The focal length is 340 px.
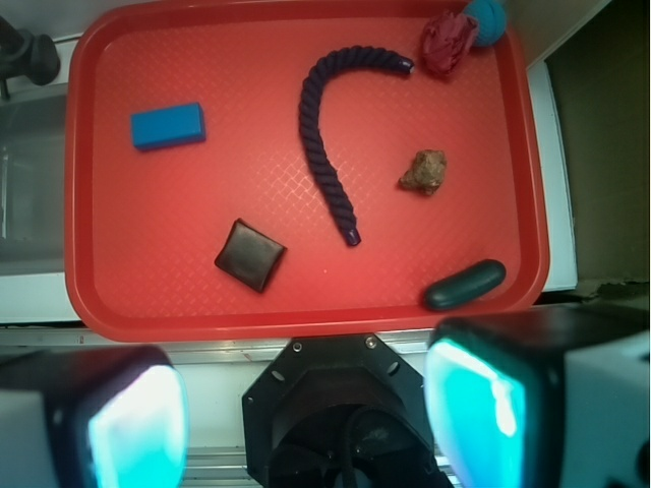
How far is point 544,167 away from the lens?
296mm

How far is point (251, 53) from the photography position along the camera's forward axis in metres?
0.29

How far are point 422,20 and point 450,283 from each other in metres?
0.24

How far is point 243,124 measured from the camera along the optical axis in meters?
0.29

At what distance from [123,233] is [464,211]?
0.30 meters

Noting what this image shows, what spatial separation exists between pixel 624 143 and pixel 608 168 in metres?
0.02

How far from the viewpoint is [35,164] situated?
0.30 m

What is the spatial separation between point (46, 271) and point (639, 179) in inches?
19.68

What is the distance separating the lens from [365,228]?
0.941 feet

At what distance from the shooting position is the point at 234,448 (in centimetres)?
28.3

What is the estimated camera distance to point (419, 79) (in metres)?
0.29

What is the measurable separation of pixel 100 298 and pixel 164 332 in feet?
0.23

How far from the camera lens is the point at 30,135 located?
0.30 m

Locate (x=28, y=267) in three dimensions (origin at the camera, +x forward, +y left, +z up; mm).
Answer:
(290, 258, -17)

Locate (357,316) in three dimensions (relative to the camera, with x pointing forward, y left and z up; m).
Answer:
(0.274, -0.039, -0.055)

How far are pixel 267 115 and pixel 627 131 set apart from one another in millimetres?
291

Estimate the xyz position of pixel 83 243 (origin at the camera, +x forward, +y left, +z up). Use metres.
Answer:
(0.280, 0.194, 0.005)

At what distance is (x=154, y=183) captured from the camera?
0.29 meters
